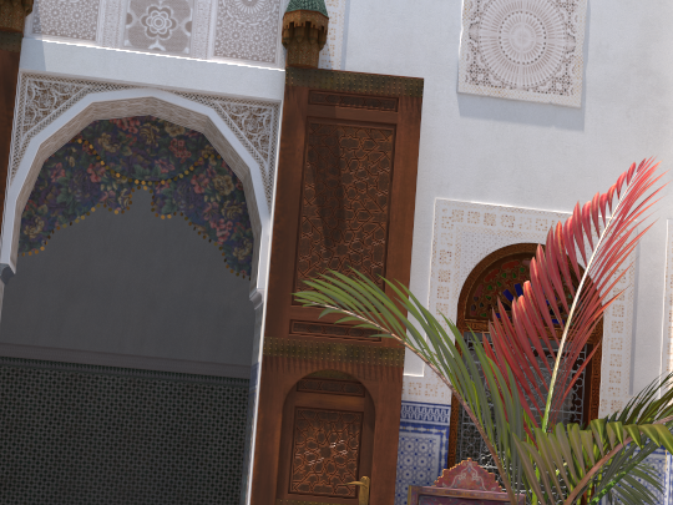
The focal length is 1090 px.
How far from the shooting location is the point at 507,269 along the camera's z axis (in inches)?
187

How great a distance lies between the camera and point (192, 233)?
23.9 feet

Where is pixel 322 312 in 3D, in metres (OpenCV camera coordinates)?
(-0.06, 0.23, 4.22)

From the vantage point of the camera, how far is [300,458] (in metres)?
4.33

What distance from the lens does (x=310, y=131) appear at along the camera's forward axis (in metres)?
4.56

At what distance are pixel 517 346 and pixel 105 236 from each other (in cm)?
402

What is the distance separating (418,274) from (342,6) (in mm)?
1188

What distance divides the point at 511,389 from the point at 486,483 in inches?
40.6

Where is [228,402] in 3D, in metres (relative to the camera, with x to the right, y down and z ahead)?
(-0.71, 0.99, 7.13)

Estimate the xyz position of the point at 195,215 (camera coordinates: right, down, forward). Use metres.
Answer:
(-0.62, -0.16, 4.77)

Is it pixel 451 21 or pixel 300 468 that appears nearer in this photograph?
pixel 300 468

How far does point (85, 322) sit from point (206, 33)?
298 cm

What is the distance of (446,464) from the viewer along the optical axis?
4518mm

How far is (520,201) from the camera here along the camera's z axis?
15.7 feet

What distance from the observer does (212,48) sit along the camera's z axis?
4.62m

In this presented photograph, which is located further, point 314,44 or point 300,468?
point 314,44

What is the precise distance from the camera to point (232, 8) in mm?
4666

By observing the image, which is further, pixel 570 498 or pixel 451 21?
pixel 451 21

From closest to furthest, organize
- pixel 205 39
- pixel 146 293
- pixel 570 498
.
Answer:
1. pixel 570 498
2. pixel 205 39
3. pixel 146 293

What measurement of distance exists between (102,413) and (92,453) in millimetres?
266

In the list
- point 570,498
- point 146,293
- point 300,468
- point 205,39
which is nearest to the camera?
point 570,498

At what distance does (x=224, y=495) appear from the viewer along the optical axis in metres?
7.02

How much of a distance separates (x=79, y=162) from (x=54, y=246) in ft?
8.14
